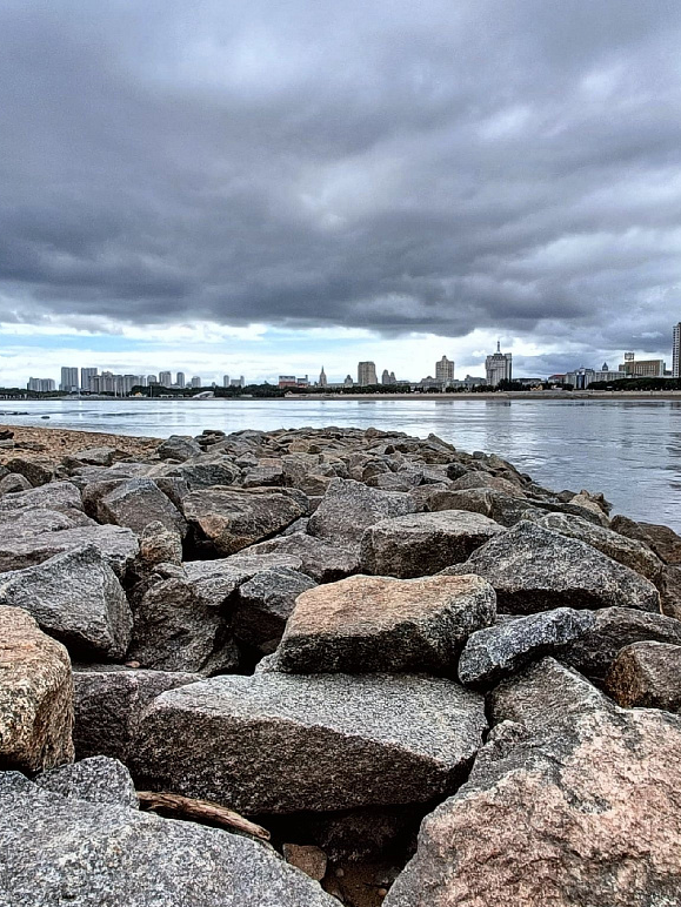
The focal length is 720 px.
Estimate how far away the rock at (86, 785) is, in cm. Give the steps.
Edge pixels: (33, 779), (137, 796)
Physical span ≈ 31.1 cm
Apparent span = √((137 - 33)² + (796 - 779)²) = 105 px
Depth = focal length × physical span / apparent span = 720 × 31.1 / 105 = 213.3 cm
